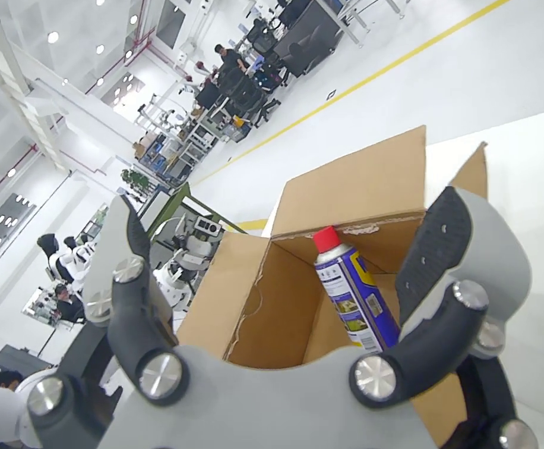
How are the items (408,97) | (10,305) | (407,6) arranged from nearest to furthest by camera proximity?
1. (408,97)
2. (407,6)
3. (10,305)

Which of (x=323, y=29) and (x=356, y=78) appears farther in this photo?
(x=323, y=29)

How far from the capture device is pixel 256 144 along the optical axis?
168.91 inches

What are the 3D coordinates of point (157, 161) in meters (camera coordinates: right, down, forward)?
(-2.519, -1.350, 6.080)

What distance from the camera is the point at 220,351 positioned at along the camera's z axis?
49.2 centimetres

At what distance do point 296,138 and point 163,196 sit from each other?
63.49 inches

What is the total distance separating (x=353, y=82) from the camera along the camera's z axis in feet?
8.537

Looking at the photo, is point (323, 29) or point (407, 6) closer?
point (407, 6)

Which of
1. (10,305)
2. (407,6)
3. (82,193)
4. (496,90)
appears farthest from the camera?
(82,193)

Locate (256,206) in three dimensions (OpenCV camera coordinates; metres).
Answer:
(-0.185, -0.189, 2.959)

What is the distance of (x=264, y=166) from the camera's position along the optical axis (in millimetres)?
3443

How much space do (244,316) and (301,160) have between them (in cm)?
231.6

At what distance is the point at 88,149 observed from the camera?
6.101 m

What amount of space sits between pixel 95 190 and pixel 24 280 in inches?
82.27

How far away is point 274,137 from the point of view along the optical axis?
372.3 cm

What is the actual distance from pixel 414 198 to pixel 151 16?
736.2cm

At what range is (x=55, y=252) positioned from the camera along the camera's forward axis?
289.5 cm

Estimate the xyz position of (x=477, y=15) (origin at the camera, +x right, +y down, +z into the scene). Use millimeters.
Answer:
(1312, -1311, 1514)

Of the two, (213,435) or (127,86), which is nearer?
(213,435)

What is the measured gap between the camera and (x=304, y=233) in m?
0.473

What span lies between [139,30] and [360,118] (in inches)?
237.95

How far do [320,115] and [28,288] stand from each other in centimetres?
589.4

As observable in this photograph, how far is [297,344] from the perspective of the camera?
0.544 metres
